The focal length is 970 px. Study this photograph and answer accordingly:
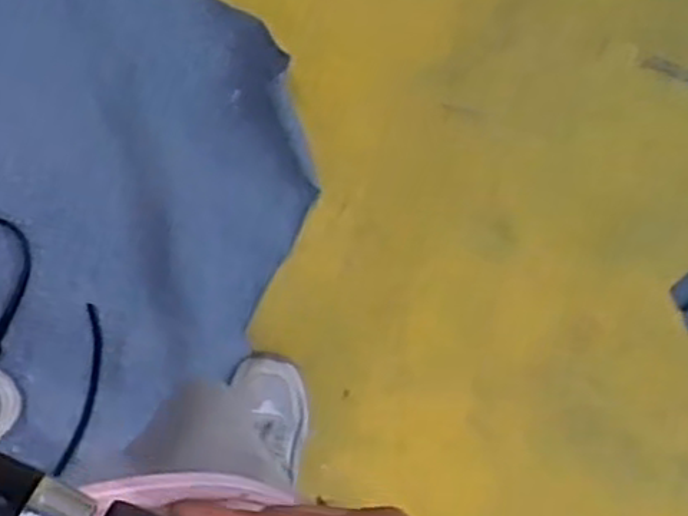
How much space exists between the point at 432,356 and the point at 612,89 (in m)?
0.41

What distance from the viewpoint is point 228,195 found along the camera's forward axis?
123.4 cm

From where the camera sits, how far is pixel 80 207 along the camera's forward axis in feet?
4.04

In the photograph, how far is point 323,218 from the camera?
1318mm

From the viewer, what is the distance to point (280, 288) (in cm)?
133.9

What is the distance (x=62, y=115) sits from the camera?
1208 mm

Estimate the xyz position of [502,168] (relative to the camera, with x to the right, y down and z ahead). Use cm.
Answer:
(20.1, -11.5, 128.6)

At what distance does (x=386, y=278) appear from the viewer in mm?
1325

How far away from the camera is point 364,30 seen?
1263 mm

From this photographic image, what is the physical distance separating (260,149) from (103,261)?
253mm

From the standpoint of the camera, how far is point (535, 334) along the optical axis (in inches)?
51.84

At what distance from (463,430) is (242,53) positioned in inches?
22.67

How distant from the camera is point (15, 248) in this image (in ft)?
4.02

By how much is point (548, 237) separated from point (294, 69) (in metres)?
0.39

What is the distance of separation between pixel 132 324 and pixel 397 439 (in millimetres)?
399

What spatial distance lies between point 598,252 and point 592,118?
6.79 inches

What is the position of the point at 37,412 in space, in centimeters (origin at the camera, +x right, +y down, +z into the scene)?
(-40.8, 20.6, 124.8)

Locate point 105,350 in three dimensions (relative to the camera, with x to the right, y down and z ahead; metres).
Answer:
(-0.316, 0.123, 1.251)
